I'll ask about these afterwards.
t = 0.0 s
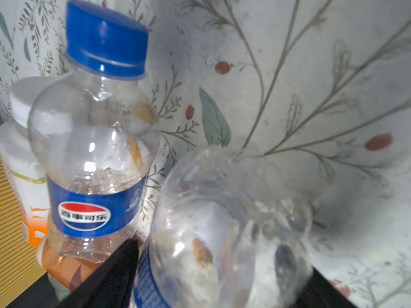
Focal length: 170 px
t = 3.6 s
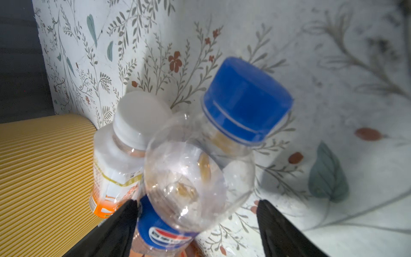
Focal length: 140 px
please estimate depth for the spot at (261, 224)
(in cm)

The z-distance from the camera to the spot at (261, 224) is 9.5 centimetres.

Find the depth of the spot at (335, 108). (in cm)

The camera sees the spot at (335, 108) at a depth of 6.7 centimetres.

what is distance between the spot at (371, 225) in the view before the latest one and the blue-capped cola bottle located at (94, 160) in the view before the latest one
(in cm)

A straight line from the spot at (371, 225) in the view before the latest one to the blue-capped cola bottle located at (94, 160) in the view before the latest one would be 13.2 centimetres long.

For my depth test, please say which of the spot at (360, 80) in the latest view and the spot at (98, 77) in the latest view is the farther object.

Between the spot at (360, 80) in the latest view and the spot at (98, 77) in the latest view, the greater distance from the camera belongs to the spot at (98, 77) in the latest view.

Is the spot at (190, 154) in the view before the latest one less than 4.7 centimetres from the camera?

No.

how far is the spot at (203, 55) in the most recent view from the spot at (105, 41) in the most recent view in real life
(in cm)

The Euclidean distance from the spot at (105, 41) in the most recent view to the spot at (203, 55) in the most recent view measures 13.1 centimetres.

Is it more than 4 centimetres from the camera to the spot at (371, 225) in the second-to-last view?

Yes.

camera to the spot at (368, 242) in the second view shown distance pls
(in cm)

Looking through the camera, the spot at (368, 242) in the second view shown is about 7.5 centimetres away.

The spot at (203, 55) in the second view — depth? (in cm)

The estimated depth of the spot at (203, 55) in the second view from the camera is 9.8 centimetres.

